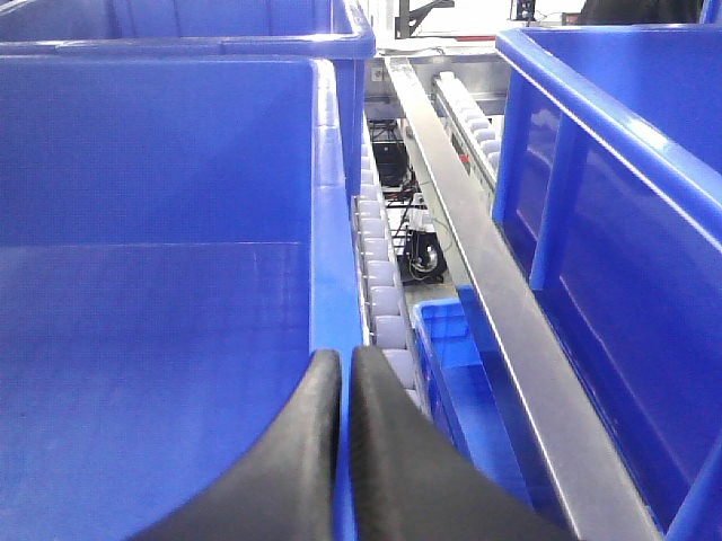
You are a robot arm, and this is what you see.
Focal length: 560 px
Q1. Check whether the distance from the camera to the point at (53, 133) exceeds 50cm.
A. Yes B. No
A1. B

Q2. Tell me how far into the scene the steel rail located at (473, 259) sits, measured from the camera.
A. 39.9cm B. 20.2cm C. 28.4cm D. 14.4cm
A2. A

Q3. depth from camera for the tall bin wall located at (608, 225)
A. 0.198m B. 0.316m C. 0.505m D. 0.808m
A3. B

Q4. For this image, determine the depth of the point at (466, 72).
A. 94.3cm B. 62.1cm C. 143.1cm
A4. A

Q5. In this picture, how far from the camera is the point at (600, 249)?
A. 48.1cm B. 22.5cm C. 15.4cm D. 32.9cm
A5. D

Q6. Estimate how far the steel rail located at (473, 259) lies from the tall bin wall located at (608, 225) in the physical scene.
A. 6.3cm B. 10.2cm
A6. B

